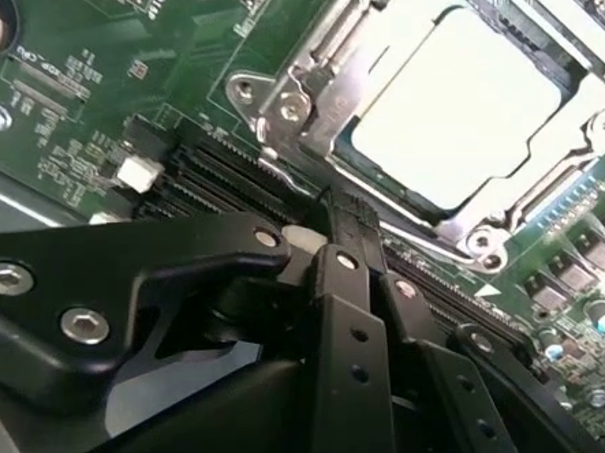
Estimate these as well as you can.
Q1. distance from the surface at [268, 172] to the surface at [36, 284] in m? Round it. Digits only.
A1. 0.09

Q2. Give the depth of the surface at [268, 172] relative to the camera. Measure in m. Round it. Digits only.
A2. 0.16

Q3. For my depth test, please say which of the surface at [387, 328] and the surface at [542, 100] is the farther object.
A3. surface at [542, 100]

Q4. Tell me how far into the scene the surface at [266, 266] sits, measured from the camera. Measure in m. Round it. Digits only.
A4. 0.11

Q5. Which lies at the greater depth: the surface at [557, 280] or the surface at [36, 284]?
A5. surface at [557, 280]

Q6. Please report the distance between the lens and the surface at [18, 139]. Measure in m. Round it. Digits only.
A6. 0.16

